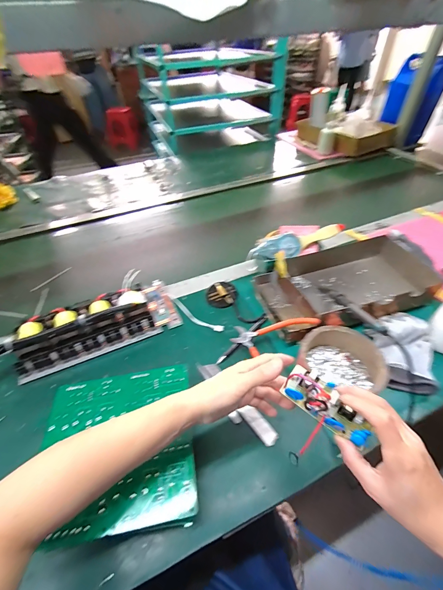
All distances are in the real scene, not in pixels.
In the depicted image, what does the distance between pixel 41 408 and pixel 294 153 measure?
1.423 m

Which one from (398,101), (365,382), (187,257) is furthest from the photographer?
(398,101)

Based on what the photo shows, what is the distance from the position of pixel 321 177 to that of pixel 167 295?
0.981 m

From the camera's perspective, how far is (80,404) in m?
0.369

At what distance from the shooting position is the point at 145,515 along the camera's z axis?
0.283 m

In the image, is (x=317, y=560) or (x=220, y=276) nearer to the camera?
(x=220, y=276)

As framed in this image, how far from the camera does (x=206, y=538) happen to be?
0.307 m

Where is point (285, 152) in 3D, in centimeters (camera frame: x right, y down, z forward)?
(32.0, -71.3, 132.4)

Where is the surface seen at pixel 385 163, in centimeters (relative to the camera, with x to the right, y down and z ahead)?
(68.5, -55.1, 110.6)

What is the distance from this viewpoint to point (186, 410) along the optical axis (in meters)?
0.269

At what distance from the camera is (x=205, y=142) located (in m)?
1.828

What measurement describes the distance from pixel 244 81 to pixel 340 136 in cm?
128.8

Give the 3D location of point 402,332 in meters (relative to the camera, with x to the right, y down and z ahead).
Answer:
(0.303, 0.064, 0.444)

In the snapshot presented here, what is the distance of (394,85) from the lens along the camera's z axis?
1.105 meters

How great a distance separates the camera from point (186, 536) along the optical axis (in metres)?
0.308

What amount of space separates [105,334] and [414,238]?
2.632 ft

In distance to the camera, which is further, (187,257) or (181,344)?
(187,257)

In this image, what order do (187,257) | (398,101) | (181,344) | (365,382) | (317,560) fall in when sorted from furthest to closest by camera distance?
(398,101) > (317,560) > (187,257) > (181,344) > (365,382)

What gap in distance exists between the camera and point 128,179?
1030mm

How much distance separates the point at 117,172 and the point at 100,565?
116.8cm

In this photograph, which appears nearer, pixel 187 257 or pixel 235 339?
pixel 235 339

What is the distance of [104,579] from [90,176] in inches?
47.48

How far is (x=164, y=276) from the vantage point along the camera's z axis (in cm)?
65.6
